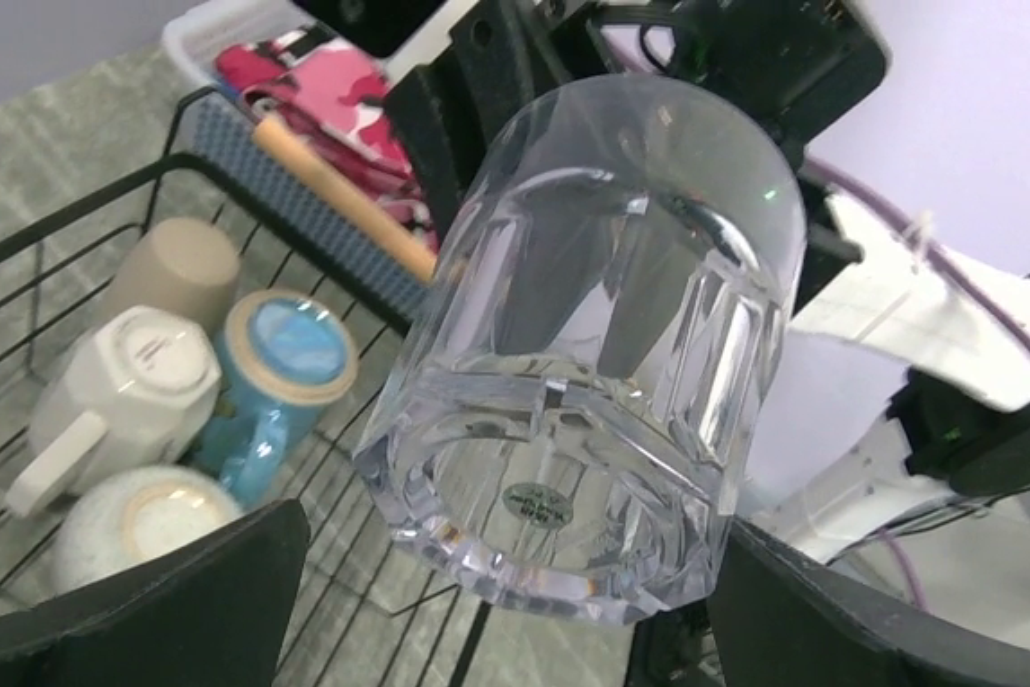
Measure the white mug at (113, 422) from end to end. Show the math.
Actual span ~ 11.9 cm
Edge pixels: (66, 491), (185, 319)
Span in pixels = sqrt((185 - 66)**2 + (491 - 319)**2) = 209 px
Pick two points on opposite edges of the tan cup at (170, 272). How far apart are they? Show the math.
Actual span ~ 6.9 cm
Edge pixels: (119, 269), (236, 278)
Span in pixels = sqrt((236 - 119)**2 + (278 - 269)**2) = 117 px
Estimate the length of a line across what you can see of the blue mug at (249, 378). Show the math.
Actual span ~ 7.0 cm
Edge pixels: (216, 352), (310, 427)
Span in pixels = sqrt((310 - 216)**2 + (427 - 352)**2) = 120 px
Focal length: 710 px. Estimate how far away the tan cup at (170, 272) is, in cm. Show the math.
Distance from the camera = focal length * actual span / span in pixels = 710 * 6.9 / 117 = 41.9 cm
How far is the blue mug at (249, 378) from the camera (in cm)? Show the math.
Distance from the camera = focal length * actual span / span in pixels = 710 * 7.0 / 120 = 41.4 cm
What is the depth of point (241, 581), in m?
0.117
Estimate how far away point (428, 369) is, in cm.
11.7
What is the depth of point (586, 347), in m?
0.112
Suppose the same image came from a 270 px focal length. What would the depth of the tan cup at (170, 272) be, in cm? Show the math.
Distance from the camera = focal length * actual span / span in pixels = 270 * 6.9 / 117 = 15.9 cm
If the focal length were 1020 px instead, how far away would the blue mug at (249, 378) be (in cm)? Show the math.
Distance from the camera = focal length * actual span / span in pixels = 1020 * 7.0 / 120 = 59.5 cm
